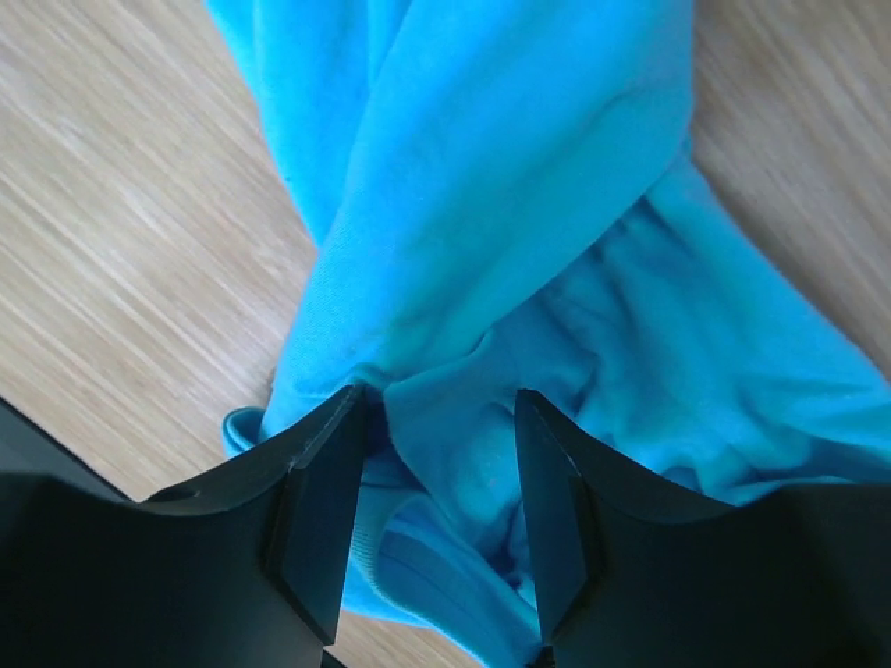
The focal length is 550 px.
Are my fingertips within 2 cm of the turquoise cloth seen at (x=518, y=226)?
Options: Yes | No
No
